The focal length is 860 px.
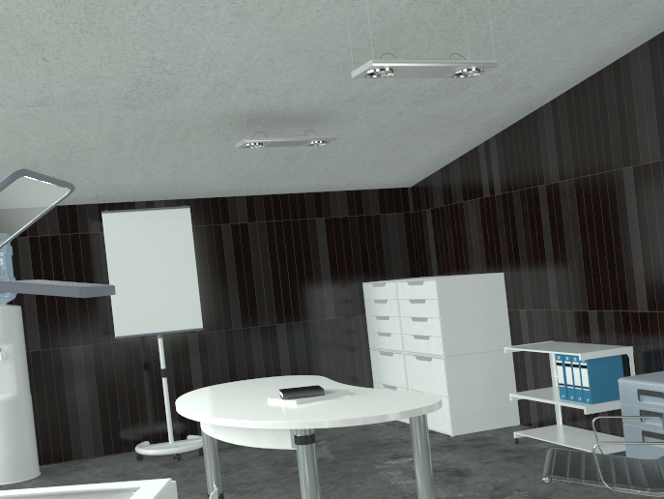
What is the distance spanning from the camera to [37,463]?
6.11 metres

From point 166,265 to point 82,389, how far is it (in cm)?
119

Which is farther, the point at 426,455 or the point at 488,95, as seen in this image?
the point at 488,95

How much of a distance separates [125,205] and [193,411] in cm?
347

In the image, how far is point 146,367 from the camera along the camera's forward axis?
22.2ft

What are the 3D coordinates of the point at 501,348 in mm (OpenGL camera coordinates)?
(1273, -748, -6494)

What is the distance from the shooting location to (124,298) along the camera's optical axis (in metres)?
6.37

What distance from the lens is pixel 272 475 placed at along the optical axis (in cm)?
556

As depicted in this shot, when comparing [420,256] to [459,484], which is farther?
[420,256]

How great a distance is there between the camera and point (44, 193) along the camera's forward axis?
1.40 m

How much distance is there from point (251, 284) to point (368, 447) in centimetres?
176

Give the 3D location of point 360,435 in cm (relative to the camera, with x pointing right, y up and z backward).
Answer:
(22, -145, -664)

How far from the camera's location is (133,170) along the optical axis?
6.00 metres

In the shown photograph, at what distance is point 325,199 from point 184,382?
1.98m

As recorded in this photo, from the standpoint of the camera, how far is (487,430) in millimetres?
6432

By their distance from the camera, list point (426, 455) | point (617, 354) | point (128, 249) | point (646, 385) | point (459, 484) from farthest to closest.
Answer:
point (128, 249) → point (617, 354) → point (459, 484) → point (646, 385) → point (426, 455)

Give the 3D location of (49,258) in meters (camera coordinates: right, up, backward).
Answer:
(-2.18, -0.07, -6.54)

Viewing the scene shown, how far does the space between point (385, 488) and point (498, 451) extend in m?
1.09

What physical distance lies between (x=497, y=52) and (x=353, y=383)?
3.52 meters

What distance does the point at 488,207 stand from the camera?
6670 mm

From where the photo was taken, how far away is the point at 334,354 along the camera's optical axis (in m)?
7.41

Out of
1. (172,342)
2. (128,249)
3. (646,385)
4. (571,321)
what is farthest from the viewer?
(172,342)

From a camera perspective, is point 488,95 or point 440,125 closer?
point 488,95
